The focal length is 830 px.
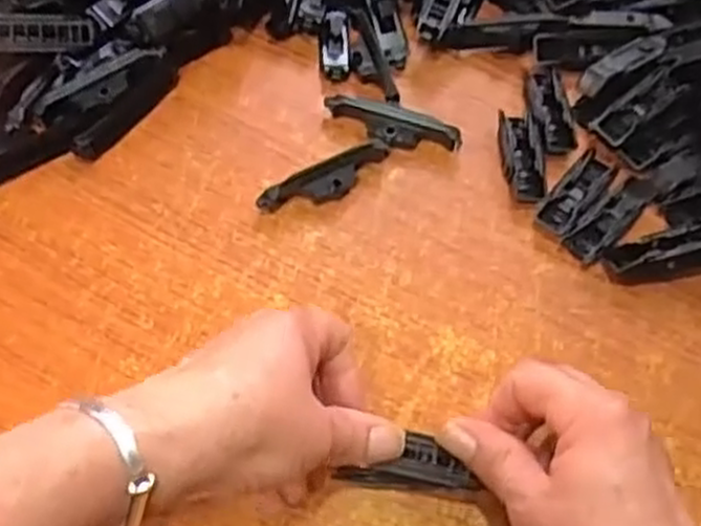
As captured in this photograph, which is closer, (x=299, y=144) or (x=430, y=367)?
(x=430, y=367)

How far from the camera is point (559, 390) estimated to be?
345 mm

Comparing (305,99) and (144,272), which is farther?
(305,99)

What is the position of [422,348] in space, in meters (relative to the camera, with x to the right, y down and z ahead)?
(0.037, 0.044, 0.430)

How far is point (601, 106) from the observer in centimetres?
50.6

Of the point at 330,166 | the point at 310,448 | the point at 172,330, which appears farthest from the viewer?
the point at 330,166

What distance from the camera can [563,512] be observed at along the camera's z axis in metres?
0.314

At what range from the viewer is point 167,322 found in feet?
1.393

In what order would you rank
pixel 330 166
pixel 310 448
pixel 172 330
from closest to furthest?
pixel 310 448 < pixel 172 330 < pixel 330 166

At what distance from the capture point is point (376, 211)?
0.471 m

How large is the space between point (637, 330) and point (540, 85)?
0.166 metres

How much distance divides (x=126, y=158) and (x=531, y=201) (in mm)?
236

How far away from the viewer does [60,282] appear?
43.1 centimetres

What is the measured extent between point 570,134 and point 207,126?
21.7 centimetres

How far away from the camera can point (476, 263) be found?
18.05 inches

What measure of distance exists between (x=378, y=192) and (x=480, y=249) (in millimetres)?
66

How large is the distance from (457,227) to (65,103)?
23.1 centimetres

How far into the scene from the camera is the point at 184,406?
11.28 inches

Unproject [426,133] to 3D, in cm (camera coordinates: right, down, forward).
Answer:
(4.5, -7.7, 49.5)

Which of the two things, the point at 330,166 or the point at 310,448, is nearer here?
the point at 310,448

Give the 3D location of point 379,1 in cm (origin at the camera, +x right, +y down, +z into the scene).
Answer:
(1.8, -16.2, 51.6)

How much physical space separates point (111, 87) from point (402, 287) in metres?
0.198

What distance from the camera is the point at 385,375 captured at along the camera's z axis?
1.373ft
